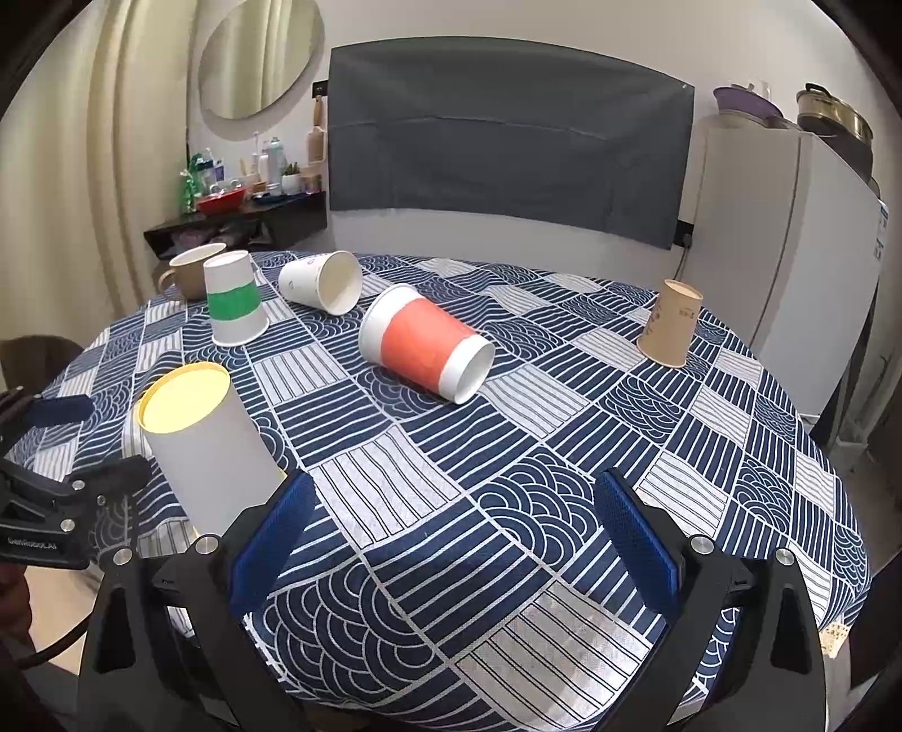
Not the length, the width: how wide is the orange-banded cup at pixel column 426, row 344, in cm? 6.1 cm
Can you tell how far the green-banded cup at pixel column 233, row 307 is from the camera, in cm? 30.5 cm
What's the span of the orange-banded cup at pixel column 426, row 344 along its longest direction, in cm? 10.9 cm
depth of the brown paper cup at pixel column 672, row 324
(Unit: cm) 32.3 cm
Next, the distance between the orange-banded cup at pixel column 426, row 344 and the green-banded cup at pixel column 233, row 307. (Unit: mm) 221 mm
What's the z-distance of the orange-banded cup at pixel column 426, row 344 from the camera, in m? 0.249 m
